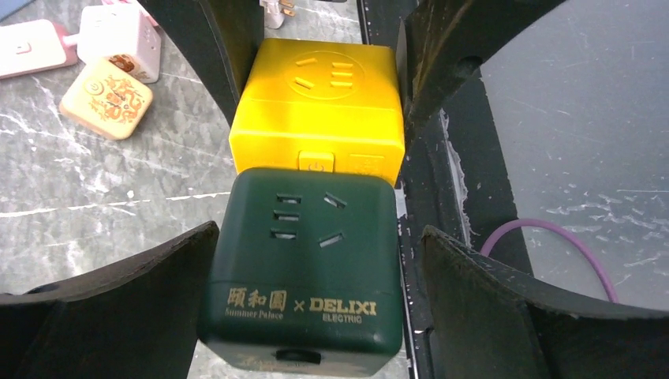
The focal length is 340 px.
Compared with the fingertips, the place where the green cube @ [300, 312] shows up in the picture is lower.
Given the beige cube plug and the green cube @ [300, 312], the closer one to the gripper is the green cube.
